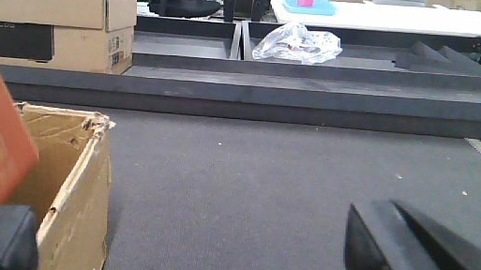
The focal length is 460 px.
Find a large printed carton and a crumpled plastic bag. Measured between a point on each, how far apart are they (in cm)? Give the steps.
Large printed carton: pixel (7, 1), depth ≈ 91.9 cm
Crumpled plastic bag: pixel (299, 43), depth ≈ 160.5 cm
Gap across the image ≈ 74.8 cm
Depth gap = 160.5 − 91.9 = 68.6 cm
Total distance = √(gap across the image² + depth gap²) = √(74.8² + 68.6²) = 101.5 cm
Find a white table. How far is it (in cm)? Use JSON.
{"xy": [382, 14], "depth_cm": 218.0}
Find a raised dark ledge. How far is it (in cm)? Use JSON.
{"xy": [261, 85], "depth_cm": 90.5}
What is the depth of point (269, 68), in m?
1.235
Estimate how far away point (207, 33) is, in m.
1.838
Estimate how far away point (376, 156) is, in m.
0.826
